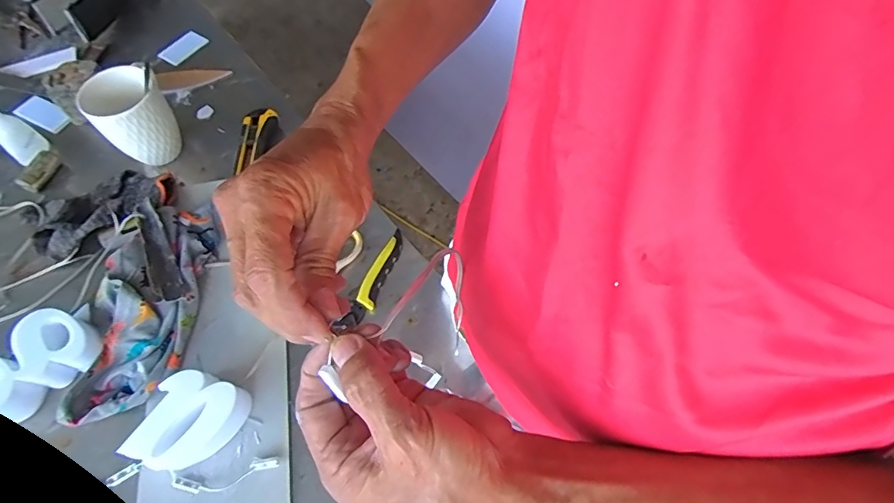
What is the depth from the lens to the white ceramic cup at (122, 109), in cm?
59.9
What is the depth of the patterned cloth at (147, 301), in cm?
52.1
